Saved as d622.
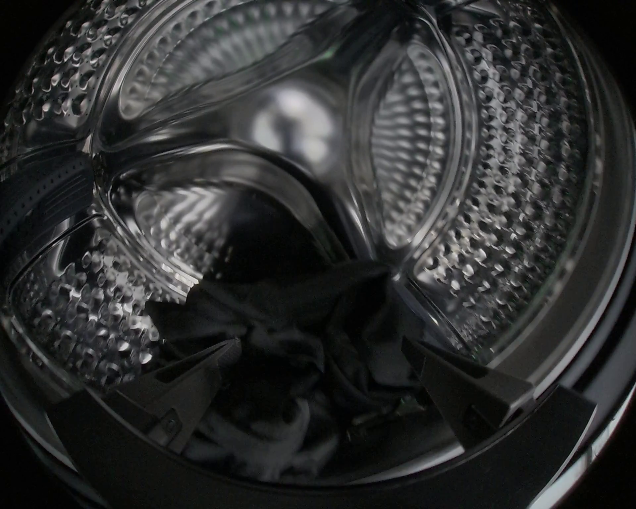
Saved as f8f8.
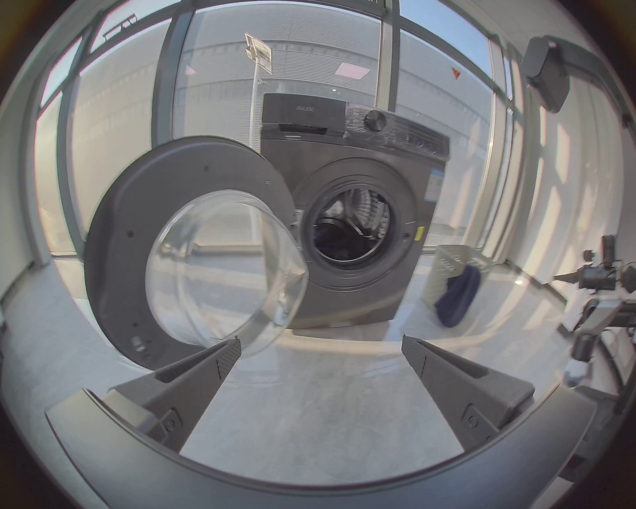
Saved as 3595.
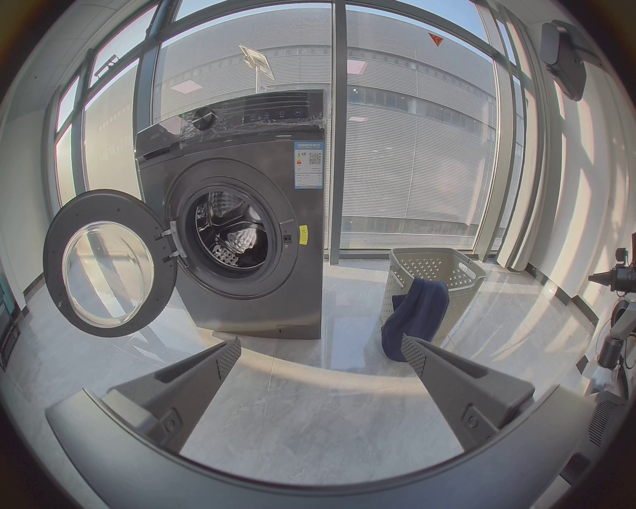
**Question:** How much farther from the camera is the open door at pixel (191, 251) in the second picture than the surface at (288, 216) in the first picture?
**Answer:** 4.3 cm

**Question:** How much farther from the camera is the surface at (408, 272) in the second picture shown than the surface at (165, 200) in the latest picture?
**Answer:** 24.2 cm

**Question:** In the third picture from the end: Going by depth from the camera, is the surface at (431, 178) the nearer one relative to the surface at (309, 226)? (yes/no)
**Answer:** no

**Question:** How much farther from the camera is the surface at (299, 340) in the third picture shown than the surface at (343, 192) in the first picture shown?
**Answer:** 51.9 cm

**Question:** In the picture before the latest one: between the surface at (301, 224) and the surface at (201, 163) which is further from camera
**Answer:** the surface at (301, 224)

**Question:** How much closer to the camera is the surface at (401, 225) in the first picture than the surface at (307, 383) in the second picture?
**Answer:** 28.6 cm

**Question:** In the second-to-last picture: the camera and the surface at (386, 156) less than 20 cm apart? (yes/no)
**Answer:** no

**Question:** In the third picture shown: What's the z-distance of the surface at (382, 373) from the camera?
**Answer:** 54.6 cm

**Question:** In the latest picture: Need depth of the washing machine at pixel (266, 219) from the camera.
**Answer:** 44.1 cm

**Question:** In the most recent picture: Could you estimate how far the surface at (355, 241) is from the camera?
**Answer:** 134.3 cm

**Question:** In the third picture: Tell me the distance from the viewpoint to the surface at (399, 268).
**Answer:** 57.2 cm

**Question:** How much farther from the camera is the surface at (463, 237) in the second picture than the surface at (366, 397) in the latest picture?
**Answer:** 126.7 cm

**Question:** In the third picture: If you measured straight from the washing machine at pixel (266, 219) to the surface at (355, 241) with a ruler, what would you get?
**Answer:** 100.1 cm

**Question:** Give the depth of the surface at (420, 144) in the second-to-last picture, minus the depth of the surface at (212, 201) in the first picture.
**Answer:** 26.1 cm

